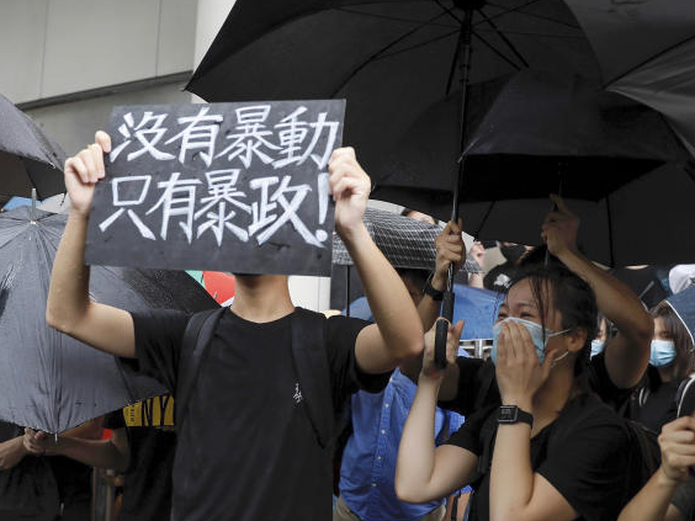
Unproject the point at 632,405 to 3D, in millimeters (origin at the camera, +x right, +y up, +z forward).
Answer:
(1308, -667, 4372)

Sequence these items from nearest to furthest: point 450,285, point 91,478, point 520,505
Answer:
1. point 520,505
2. point 450,285
3. point 91,478

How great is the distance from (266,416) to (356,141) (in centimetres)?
120

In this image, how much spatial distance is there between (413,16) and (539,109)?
0.66 m

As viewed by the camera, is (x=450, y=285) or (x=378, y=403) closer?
(x=450, y=285)

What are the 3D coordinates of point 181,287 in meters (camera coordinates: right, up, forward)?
(-0.59, -0.10, 3.42)

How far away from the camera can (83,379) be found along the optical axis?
2878 millimetres

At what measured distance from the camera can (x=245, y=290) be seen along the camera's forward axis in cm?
272

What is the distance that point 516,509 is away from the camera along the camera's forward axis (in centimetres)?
235

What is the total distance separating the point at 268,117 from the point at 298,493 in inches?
39.5

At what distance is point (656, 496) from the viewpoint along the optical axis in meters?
2.25

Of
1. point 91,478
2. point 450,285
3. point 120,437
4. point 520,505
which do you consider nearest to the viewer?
point 520,505

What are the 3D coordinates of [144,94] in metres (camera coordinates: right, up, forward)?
(-2.03, 1.66, 9.77)

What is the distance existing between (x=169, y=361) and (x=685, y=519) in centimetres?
148

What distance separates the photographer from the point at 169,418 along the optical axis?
3664mm

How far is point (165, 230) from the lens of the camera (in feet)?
7.99

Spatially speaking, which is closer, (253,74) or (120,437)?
(253,74)

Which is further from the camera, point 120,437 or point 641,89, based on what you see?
point 120,437

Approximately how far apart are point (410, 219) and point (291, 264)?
8.30 feet

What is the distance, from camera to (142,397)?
286 cm

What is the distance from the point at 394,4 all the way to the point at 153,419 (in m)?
1.75

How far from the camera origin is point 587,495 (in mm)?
2391

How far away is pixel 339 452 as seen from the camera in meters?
3.57
